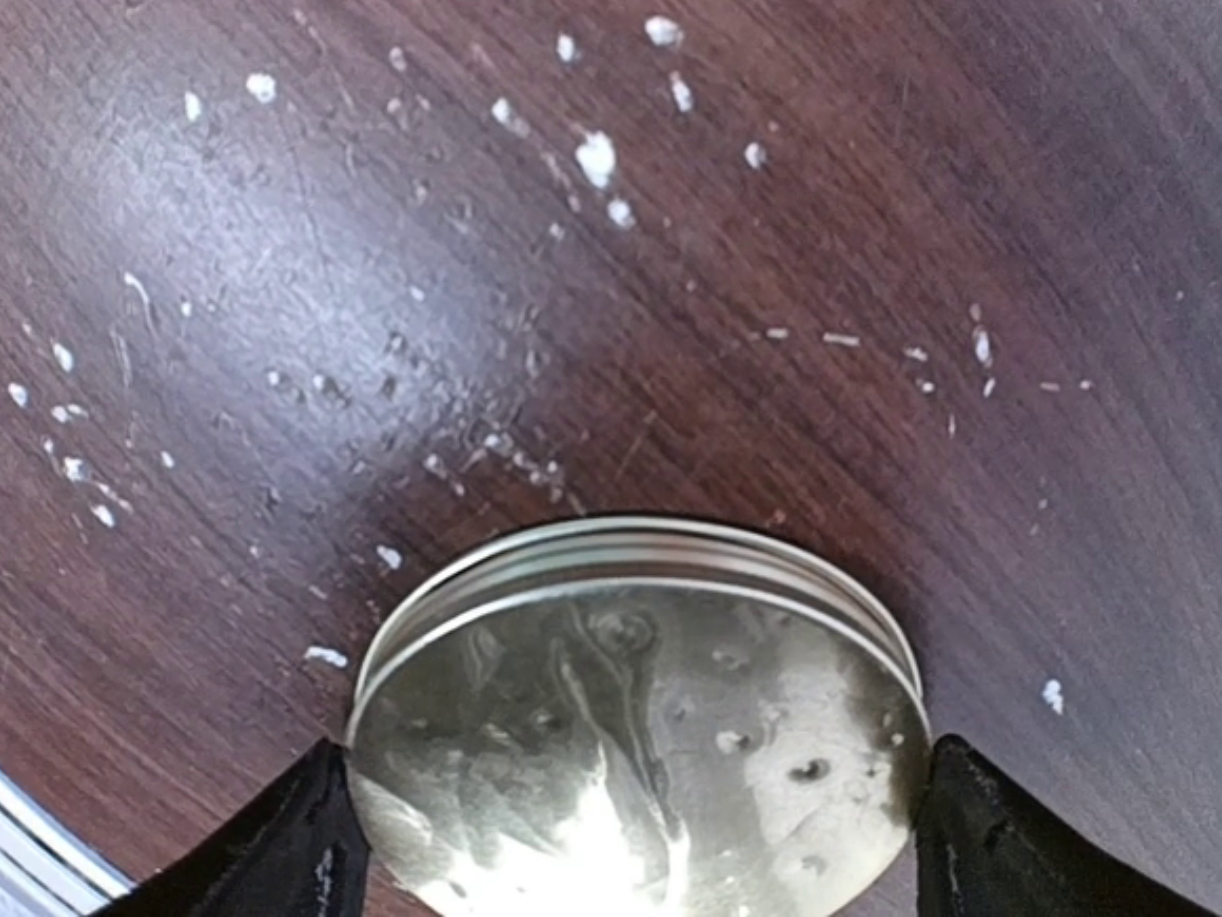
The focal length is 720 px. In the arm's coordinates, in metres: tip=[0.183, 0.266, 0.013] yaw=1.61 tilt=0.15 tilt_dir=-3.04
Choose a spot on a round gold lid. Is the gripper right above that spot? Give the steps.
Round gold lid: pixel (624, 715)
Where the gripper would land: (639, 789)
Error right in the picture ≈ -0.001 m
Error up in the picture ≈ 0.020 m
Picture right, in the arm's axes = (cos(yaw), sin(yaw)) = (cos(1.61), sin(1.61)) = (-0.039, 0.999)
Picture up, in the arm's axes = (-sin(yaw), cos(yaw)) = (-0.999, -0.039)
Move = error right × picture right + error up × picture up = -0.001 × (-0.039, 0.999) + 0.020 × (-0.999, -0.039) = (-0.020, -0.002) m
New position = tip + move = (0.183, 0.266) + (-0.020, -0.002) = (0.163, 0.264) m
Length of the move = √((-0.020)² + (-0.002)²) = 0.02010 m
Lined up (within 0.02 m)? 0.02010 ≥ 0.02, so no
